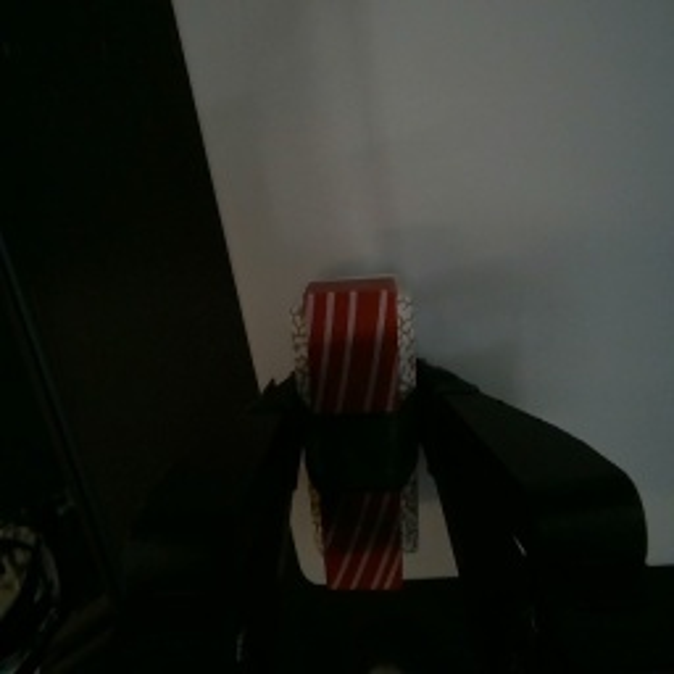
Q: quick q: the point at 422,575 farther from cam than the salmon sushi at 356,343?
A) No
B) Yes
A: B
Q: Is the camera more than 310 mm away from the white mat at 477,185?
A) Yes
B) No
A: B
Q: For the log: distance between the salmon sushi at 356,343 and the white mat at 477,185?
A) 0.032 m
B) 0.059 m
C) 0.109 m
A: B
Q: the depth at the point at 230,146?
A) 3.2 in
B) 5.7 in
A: B
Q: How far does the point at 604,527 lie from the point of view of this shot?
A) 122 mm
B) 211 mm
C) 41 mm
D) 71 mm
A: D
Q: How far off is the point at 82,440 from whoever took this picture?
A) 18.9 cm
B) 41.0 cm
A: A
